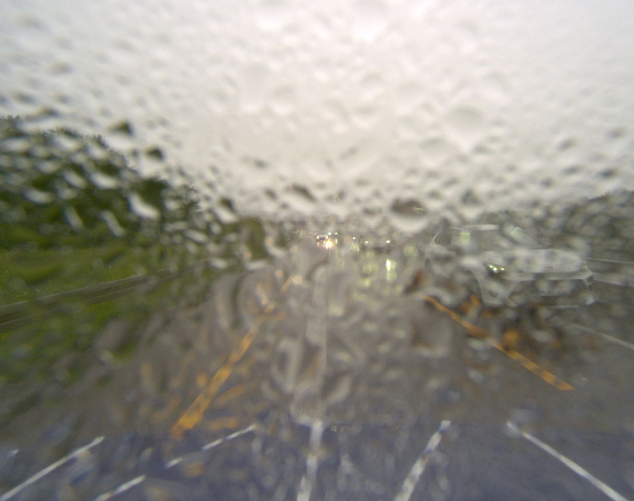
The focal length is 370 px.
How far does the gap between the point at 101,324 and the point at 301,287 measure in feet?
17.2

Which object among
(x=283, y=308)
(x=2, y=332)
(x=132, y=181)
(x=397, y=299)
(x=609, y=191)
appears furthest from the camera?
(x=609, y=191)

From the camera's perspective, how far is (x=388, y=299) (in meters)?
8.83

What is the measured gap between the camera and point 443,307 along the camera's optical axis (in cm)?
781

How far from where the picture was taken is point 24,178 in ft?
113

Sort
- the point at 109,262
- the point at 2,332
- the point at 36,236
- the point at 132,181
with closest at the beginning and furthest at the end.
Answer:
the point at 2,332, the point at 109,262, the point at 36,236, the point at 132,181

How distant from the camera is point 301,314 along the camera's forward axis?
7406 mm

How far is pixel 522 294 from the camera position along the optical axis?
6271 millimetres

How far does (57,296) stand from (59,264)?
877 cm

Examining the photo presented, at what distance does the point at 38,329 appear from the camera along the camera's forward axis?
488 centimetres

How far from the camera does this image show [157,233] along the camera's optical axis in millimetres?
44719

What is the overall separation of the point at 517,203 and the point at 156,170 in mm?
47318

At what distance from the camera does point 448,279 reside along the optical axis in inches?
300

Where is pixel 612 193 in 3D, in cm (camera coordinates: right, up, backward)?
(4223, 808, -5169)

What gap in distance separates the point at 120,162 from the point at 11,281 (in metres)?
32.6

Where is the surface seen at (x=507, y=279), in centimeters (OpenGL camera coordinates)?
(328, -49, -629)

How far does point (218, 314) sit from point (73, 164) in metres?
38.9

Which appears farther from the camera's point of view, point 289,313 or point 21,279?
point 21,279

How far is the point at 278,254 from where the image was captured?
91.0 feet

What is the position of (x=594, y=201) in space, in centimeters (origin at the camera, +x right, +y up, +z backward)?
(4030, 703, -5255)

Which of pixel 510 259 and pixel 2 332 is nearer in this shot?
pixel 2 332

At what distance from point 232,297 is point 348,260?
10607 millimetres

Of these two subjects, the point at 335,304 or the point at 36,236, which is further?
the point at 36,236
